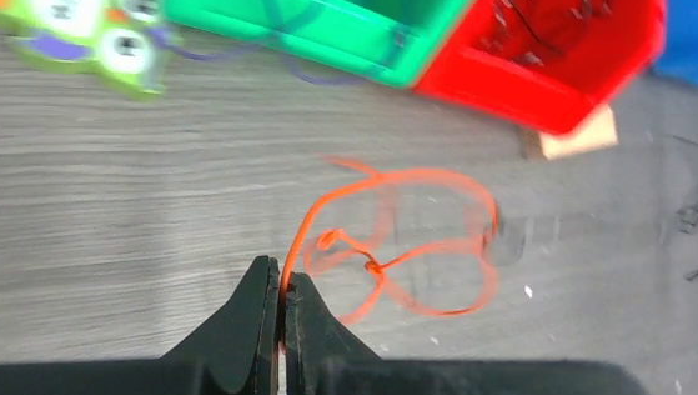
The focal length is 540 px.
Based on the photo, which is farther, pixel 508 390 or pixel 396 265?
pixel 396 265

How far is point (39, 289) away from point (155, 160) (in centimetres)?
6.9

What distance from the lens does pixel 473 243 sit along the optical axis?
0.33 meters

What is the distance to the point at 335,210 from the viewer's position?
274mm

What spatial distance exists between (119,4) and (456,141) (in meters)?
0.20

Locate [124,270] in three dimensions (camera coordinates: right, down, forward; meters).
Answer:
(-0.094, 0.030, 0.215)

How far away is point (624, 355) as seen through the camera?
0.40m

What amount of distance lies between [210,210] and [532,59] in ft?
0.75

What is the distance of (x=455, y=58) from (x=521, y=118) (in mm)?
67

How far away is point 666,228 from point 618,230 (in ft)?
0.20

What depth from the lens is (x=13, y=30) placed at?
18.9 centimetres

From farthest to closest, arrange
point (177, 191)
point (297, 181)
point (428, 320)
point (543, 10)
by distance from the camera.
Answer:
1. point (543, 10)
2. point (428, 320)
3. point (297, 181)
4. point (177, 191)

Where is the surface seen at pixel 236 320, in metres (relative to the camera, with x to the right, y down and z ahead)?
(-0.021, 0.023, 0.097)

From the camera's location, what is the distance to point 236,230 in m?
0.24

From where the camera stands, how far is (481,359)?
12.78 inches

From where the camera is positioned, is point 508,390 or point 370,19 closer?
point 508,390

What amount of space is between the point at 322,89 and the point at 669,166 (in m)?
0.31

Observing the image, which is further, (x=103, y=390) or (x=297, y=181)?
(x=297, y=181)

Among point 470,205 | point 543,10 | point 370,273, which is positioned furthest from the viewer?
point 543,10

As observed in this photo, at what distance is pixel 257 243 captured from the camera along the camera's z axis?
24.9cm

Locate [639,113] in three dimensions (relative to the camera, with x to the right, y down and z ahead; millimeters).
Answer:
(214, -62, 425)

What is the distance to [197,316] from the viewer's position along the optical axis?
0.759ft

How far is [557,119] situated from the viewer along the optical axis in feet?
1.06
